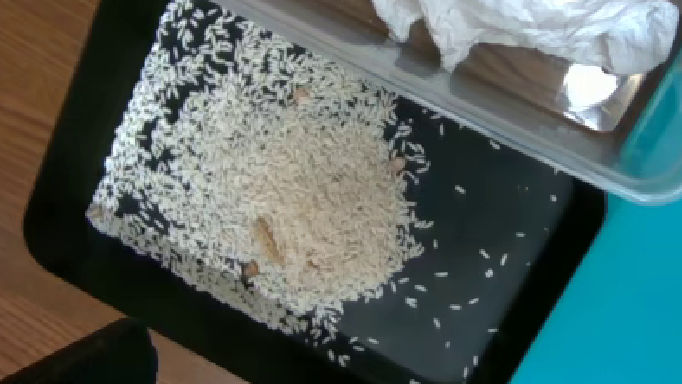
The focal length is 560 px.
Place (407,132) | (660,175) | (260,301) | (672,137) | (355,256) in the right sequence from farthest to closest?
(260,301), (355,256), (407,132), (672,137), (660,175)

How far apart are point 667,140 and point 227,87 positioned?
23.1 centimetres

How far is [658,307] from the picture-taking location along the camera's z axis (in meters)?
0.285

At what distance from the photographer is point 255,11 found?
227mm

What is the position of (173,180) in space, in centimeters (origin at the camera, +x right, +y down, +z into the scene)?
(-9.6, -0.7, 34.9)

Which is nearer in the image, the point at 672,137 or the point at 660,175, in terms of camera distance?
the point at 660,175

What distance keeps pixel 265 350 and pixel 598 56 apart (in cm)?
24.8

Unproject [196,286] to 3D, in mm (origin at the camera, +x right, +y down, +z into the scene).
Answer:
(-85, 56, 360)

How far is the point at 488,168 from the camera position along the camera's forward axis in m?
0.296

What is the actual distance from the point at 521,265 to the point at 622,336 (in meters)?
0.067

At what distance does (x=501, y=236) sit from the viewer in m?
0.302

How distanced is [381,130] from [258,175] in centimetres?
7.7

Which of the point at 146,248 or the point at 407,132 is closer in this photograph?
the point at 407,132

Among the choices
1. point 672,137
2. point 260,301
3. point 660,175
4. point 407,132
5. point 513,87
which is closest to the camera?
point 660,175

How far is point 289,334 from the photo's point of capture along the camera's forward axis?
1.150 ft

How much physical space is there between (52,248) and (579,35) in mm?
307

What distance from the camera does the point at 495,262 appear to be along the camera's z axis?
0.306m

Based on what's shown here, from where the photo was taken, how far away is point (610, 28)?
0.233 metres

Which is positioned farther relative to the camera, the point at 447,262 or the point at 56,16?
the point at 56,16

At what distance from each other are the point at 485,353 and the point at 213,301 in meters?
0.165

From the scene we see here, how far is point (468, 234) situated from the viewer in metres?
0.307

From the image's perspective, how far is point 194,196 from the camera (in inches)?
13.68

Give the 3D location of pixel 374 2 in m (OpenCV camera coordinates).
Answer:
(0.017, -0.096, 0.280)
